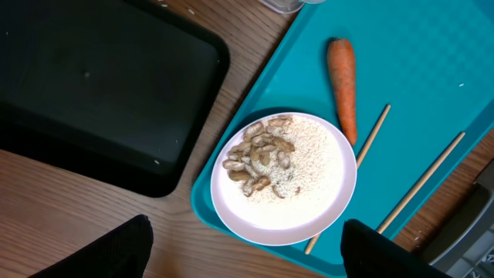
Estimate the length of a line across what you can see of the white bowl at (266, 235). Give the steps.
Physical span ≈ 18.3 cm
Opposite edges: (211, 179), (355, 179)
Span in pixels = 355 - 211 = 144 px
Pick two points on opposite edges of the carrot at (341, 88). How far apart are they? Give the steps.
Physical span ≈ 11.1 cm
Opposite edges: (340, 38), (343, 133)
Span in pixels = sqrt((343 - 340)^2 + (133 - 38)^2) = 95 px
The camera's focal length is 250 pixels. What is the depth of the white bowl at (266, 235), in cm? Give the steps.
Distance = focal length * physical span / span in pixels = 250 * 18.3 / 144 = 31.8 cm
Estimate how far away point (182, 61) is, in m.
0.271
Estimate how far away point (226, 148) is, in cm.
29.9
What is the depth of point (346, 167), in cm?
32.4
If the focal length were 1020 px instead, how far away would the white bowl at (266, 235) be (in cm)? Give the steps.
Distance = focal length * physical span / span in pixels = 1020 * 18.3 / 144 = 129.6 cm
